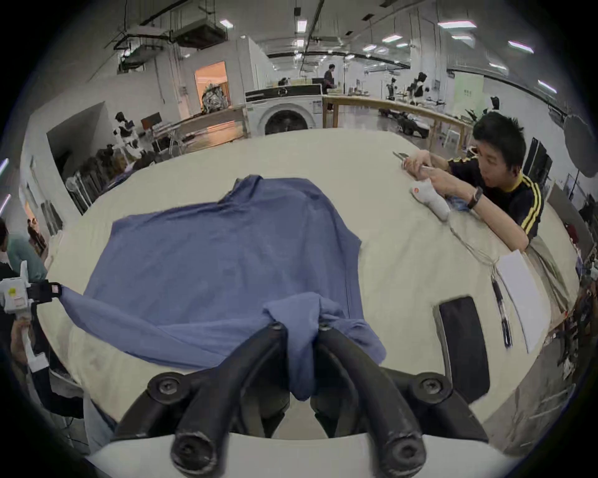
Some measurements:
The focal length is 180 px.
est. distance pixel (152, 321) to pixel (194, 236) (cm) ... 18.9
pixel (211, 350) depth from viewpoint (cm) ... 14.8
pixel (420, 234) depth value (cm) ... 28.9
depth at pixel (194, 236) (cm) ... 33.2
est. distance pixel (180, 349) to pixel (420, 234) (cm) ... 41.6
pixel (198, 149) depth value (cm) ... 138.8
